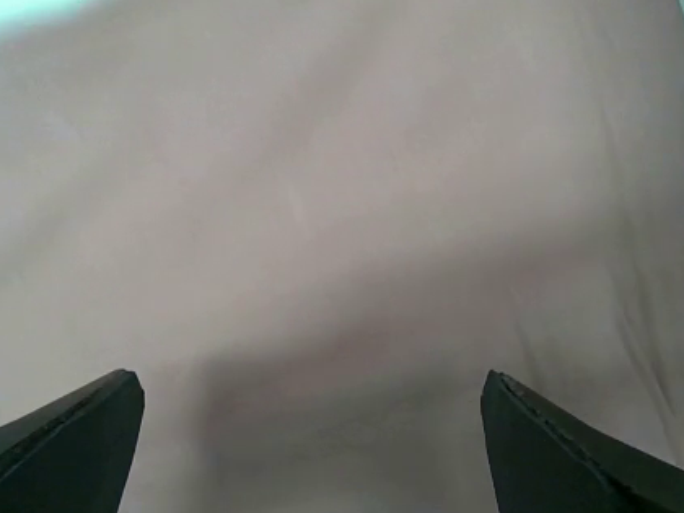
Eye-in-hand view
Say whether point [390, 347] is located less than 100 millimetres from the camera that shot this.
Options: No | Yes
No
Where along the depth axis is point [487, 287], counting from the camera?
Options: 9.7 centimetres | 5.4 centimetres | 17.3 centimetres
17.3 centimetres
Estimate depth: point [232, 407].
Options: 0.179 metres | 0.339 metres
0.179 metres
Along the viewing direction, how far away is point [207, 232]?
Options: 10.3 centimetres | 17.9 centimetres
17.9 centimetres
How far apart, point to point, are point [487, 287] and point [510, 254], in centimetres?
1.1 centimetres.
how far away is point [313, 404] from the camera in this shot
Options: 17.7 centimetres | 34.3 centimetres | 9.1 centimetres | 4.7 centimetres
17.7 centimetres
